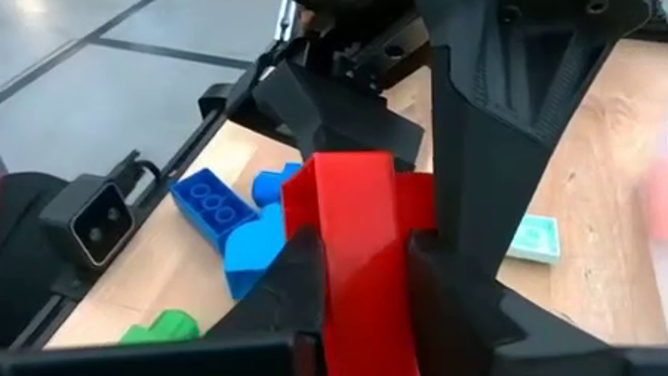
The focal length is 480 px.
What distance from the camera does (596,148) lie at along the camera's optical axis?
0.362 metres

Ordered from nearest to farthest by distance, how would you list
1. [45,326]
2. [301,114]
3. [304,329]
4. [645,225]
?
[304,329] < [301,114] < [45,326] < [645,225]

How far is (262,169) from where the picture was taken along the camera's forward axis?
1.114ft

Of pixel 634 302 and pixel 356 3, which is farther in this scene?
pixel 634 302

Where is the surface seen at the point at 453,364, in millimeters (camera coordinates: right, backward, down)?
(20, -80, 29)

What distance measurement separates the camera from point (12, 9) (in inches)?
86.96

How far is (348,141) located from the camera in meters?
0.144

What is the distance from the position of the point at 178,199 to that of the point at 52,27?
2.264 meters

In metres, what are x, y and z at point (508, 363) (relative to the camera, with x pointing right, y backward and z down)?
(0.022, -0.062, 0.022)

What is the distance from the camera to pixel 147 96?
1.732m

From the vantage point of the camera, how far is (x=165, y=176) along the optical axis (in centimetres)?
33.4

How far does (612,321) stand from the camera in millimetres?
268

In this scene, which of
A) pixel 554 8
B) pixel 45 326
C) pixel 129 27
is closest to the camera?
pixel 554 8

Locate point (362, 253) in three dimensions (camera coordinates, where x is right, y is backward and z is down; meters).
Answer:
(0.006, -0.096, 0.013)

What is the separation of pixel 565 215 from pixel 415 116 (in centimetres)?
13.4

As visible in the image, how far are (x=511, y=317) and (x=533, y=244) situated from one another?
245 mm

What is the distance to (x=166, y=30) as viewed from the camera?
2.062 m

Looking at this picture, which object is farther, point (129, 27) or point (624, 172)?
point (129, 27)

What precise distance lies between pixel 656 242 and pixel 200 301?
11.08 inches

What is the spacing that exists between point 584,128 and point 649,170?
0.057m

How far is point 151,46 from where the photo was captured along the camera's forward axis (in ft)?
6.456

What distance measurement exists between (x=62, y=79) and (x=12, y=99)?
0.625 ft
